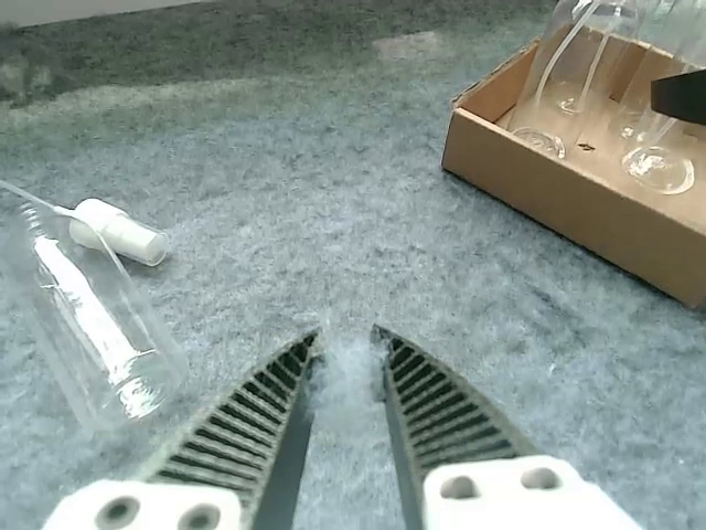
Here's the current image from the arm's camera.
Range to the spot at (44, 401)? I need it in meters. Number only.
0.200
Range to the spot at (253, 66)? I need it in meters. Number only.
0.354
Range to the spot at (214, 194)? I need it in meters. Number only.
0.275
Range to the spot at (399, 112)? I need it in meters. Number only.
0.332
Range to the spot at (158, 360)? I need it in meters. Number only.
0.213
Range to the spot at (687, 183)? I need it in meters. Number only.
0.302
